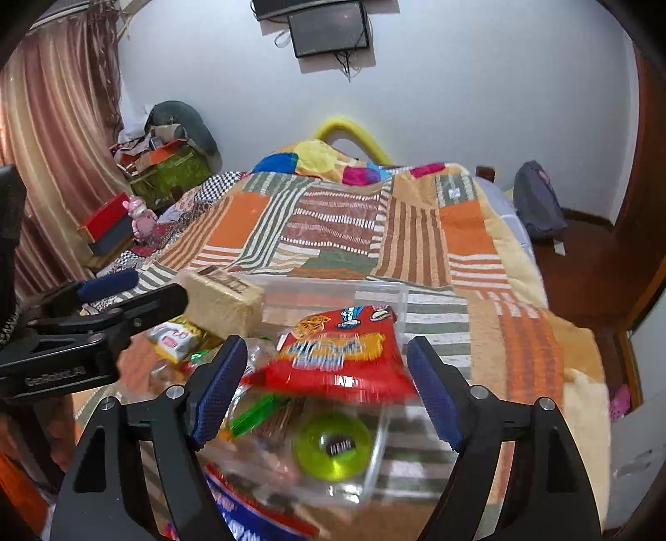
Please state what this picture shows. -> The picture shows a black gripper at a red snack packet above a clear plastic container of assorted items, with a bed in a patchwork-patterned cover behind it.
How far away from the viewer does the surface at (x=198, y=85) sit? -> 119.2 centimeters
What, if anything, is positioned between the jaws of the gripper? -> A shiny red snack packet
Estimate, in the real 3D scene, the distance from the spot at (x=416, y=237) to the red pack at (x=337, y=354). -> 39.1 centimeters
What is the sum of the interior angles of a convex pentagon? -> 540 degrees
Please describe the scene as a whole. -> A black gripper reaches over a clear plastic container holding packaged items, with a red packet between its jaws. Behind it is a bed with a multicoloured patchwork-patterned cover, with a striped curtain and a pile of belongings to the left. A dark bag rests near the pale wall on the right, and dark equipment is mounted on the wall above.
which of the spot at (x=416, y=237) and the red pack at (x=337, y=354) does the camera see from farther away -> the spot at (x=416, y=237)
